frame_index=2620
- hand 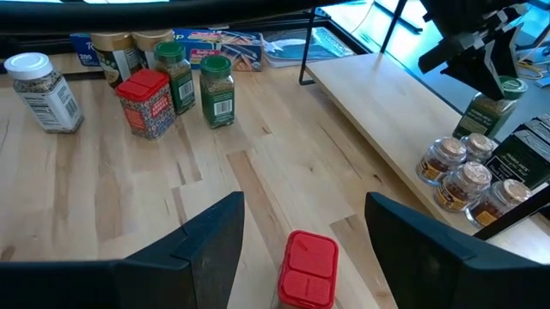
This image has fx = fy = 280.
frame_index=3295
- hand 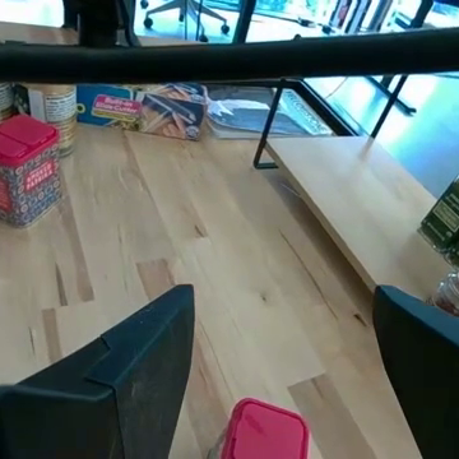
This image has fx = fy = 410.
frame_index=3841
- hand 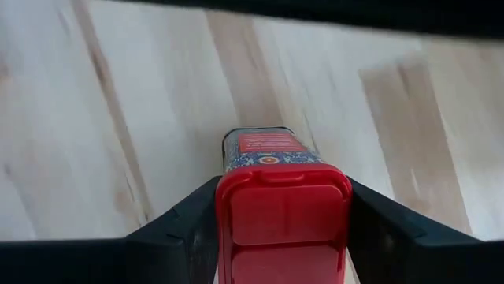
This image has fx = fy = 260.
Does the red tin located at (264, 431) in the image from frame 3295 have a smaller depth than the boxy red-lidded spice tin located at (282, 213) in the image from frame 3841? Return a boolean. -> False
